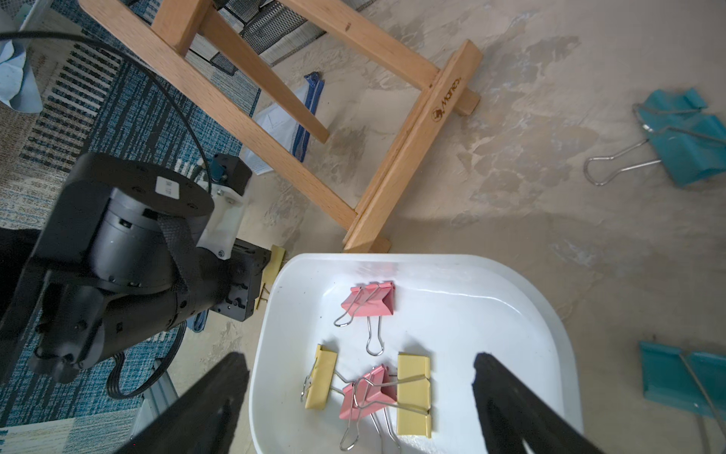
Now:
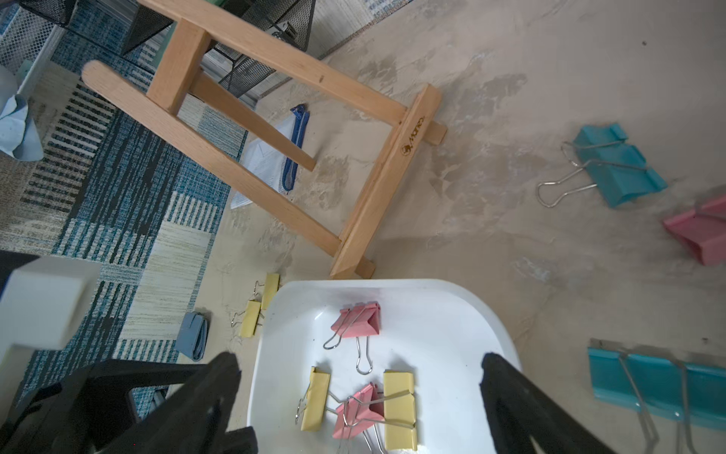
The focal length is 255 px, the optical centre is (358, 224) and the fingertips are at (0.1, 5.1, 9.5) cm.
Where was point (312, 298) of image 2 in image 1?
[322, 273]
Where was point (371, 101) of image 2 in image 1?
[400, 58]
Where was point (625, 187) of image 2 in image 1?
[702, 161]
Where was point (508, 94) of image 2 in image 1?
[556, 58]
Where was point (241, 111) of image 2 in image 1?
[255, 64]
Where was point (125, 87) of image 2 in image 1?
[126, 16]
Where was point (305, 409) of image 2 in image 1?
[310, 387]
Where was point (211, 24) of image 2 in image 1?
out of view
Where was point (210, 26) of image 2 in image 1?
out of view
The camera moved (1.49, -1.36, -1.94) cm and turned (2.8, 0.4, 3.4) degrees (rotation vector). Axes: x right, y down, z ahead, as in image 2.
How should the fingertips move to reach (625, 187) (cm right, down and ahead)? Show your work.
Same point in image 1: (702, 161)
Lens distortion: small
Corrected for the turn = (702, 161) rotated by (-2.8, -0.4, -3.4) degrees = (689, 155)
Disparity in x = 689 - 625 = 64 px
Pixels from centre = 689 - 358 = 331 px
Depth = (focal length * move right - pixels from centre * move ahead) / disparity = (255 * 1.49 - 331 * (-1.94)) / 64 = (379.95 - (-642.14)) / 64 = 1022.09 / 64 = 16.0 cm
Right of the camera = (x - centre x) * depth / focal length = (625 - 358) * 16.0 / 255 = 16.8 cm
Down from the camera = (y - centre y) * depth / focal length = (187 - 224) * 16.0 / 255 = -2.3 cm
Offset = (right, down, depth) - fingertips = (16.8, -2.3, 16.0) - (0.1, 5.1, 9.5) = (16.7, -7.4, 6.5) cm
Would closing now pinch that exact spot? no
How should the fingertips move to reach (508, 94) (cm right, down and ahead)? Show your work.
Same point in image 1: (556, 58)
Lens distortion: small
Corrected for the turn = (556, 58) rotated by (-2.8, -0.4, -3.4) degrees = (538, 65)
Disparity in x = 538 - 508 = 30 px
Pixels from centre = 538 - 358 = 180 px
Depth = (focal length * move right - pixels from centre * move ahead) / disparity = (255 * 1.49 - 180 * (-1.94)) / 30 = (379.95 - (-349.2)) / 30 = 729.15 / 30 = 24.3 cm
Right of the camera ~ 14.4 cm
Down from the camera ~ -11.6 cm
Offset = (right, down, depth) - fingertips = (14.4, -11.6, 24.3) - (0.1, 5.1, 9.5) = (14.3, -16.7, 14.8) cm
Would closing now pinch that exact spot? no
